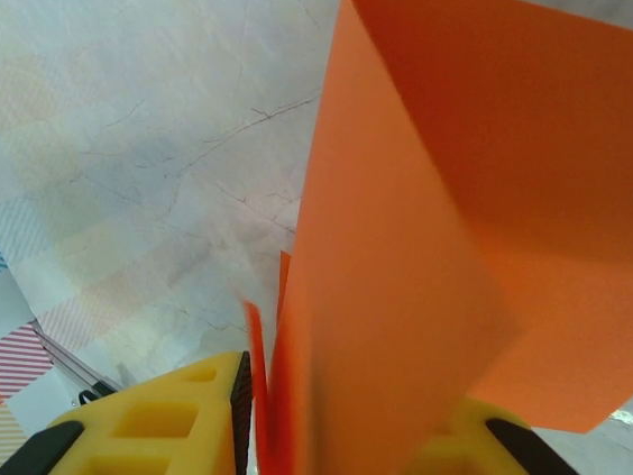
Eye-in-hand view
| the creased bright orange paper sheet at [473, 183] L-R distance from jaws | Right by 4 cm |
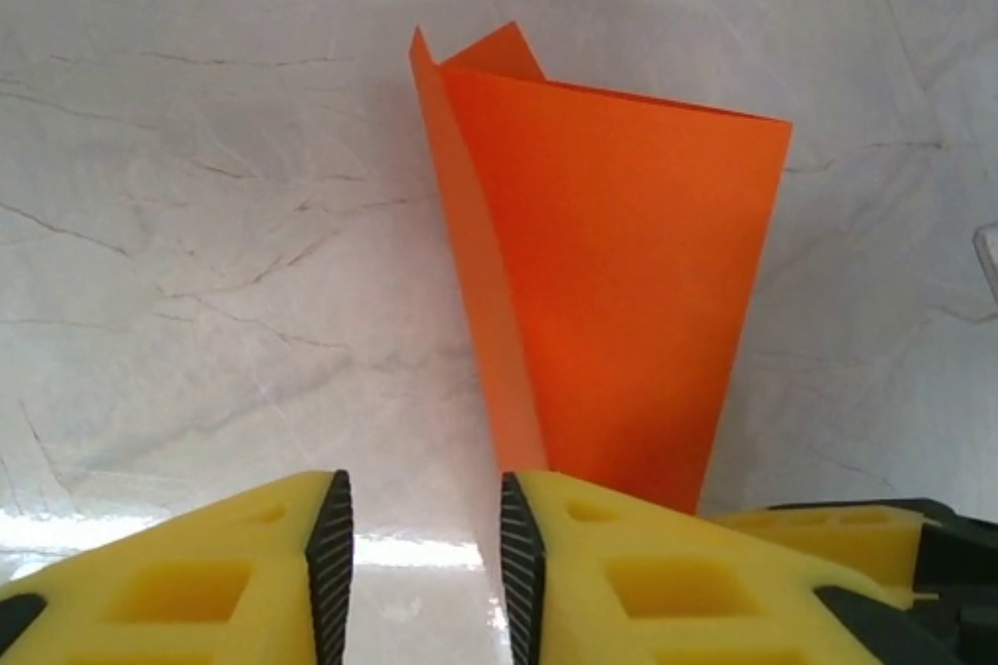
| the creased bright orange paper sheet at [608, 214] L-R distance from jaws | Right by 4 cm |
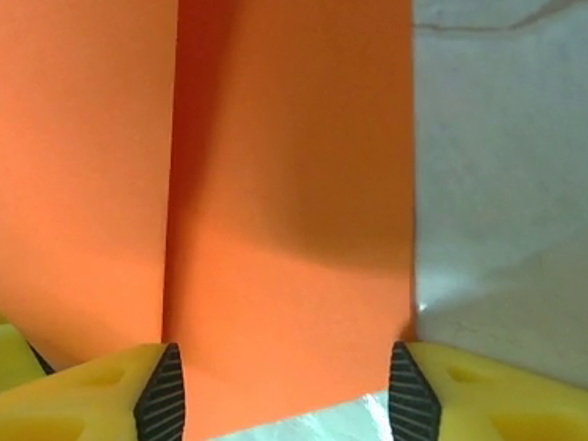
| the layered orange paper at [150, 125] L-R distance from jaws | Left by 2 cm |
